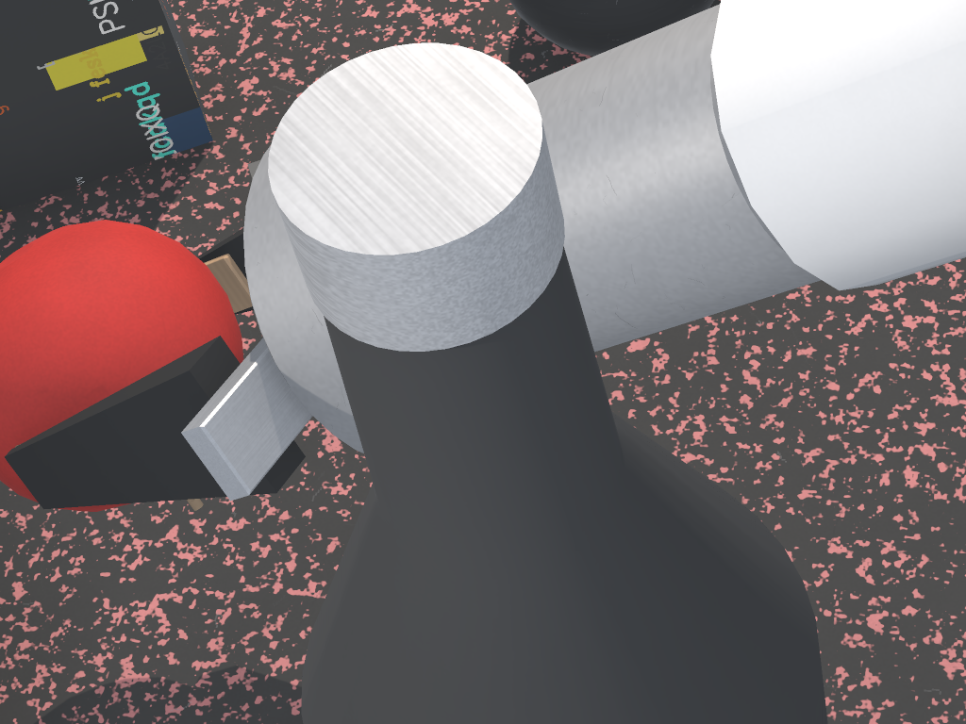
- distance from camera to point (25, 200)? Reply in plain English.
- The z-distance from the camera to point (25, 200) is 26.6 in.
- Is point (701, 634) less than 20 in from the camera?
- yes
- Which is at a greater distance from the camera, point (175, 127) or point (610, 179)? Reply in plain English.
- Of point (175, 127) and point (610, 179), the more distant from the viewpoint is point (175, 127).
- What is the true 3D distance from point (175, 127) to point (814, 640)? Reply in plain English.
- A string stretched from point (175, 127) to point (814, 640) would measure 14.6 in.
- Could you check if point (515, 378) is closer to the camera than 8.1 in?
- no
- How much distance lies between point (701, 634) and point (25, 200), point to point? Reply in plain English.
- Measured in 3D, the distance from point (701, 634) to point (25, 200) is 15.8 in.
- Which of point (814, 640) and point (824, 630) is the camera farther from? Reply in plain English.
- Of the pair point (814, 640) and point (824, 630), the one farther out is point (824, 630).
